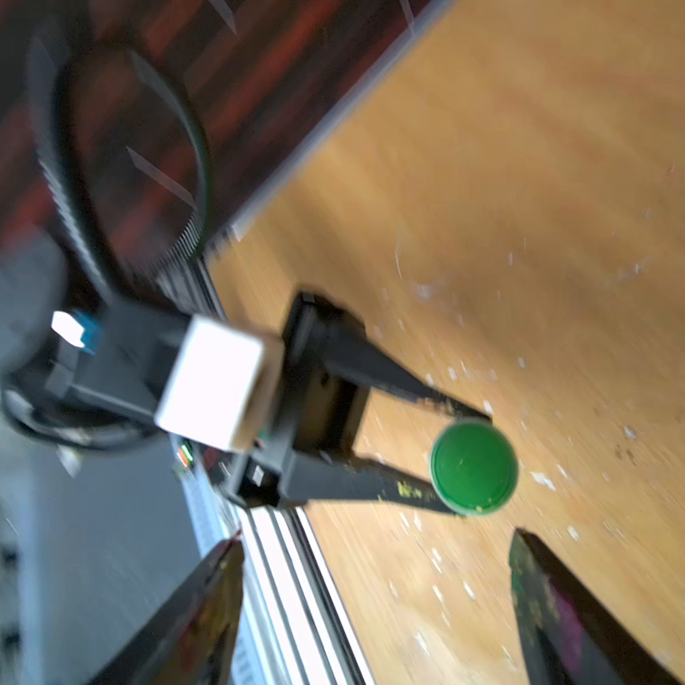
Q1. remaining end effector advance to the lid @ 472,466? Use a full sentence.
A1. Along the tool axis, the lid @ 472,466 sits beyond the tool tip by 4.4 centimeters.

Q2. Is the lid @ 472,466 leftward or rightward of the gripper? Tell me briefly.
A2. The lid @ 472,466 lies to the gripper's right.

